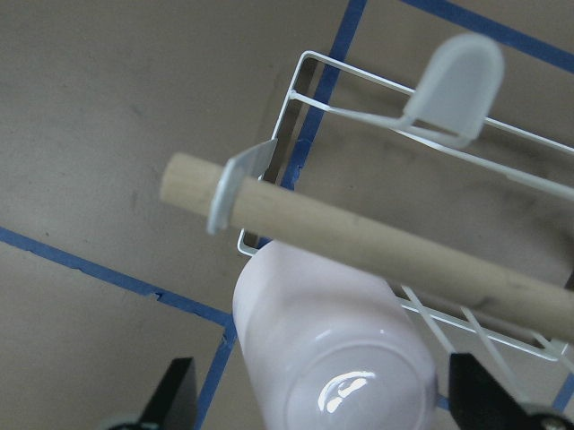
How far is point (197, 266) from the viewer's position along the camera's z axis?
29.0 cm

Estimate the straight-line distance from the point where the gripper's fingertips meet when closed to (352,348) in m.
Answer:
0.040

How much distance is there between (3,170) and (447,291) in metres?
0.299

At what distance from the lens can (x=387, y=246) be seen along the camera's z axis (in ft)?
0.335

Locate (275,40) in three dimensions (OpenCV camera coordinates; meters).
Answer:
(-0.008, -0.109, 0.259)

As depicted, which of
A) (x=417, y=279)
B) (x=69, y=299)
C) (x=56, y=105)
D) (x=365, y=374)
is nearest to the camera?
(x=417, y=279)

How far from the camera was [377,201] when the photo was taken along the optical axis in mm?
275

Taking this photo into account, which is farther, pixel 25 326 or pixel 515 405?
pixel 25 326

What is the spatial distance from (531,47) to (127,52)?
0.251 meters

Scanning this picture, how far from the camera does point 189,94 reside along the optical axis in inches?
10.55

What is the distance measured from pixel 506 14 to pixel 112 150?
0.262 meters

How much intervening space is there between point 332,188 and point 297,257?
0.110 m

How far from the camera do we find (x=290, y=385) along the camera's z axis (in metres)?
0.125

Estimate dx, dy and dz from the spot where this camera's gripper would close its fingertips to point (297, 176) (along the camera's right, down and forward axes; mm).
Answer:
(-6, -83, 113)

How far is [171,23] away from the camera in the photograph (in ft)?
0.854

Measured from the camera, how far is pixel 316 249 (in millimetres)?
104

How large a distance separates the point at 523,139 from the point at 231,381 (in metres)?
0.259

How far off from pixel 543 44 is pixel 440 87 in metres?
0.197

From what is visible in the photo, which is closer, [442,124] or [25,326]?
[442,124]

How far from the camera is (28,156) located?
0.280m

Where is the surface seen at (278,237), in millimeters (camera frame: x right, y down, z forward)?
(-3, 6, 104)

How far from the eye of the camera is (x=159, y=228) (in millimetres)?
286

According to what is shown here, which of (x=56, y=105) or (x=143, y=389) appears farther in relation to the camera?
(x=143, y=389)

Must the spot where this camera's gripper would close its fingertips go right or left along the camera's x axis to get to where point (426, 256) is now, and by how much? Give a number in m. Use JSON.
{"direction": "right", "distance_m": 0.022}

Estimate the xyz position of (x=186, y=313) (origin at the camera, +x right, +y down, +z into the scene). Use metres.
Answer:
(-0.073, 0.071, 0.297)

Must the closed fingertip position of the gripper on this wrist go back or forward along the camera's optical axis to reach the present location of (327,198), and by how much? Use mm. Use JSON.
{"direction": "forward", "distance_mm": 115}

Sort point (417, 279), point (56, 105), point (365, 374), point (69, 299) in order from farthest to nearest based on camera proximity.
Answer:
point (69, 299), point (56, 105), point (365, 374), point (417, 279)
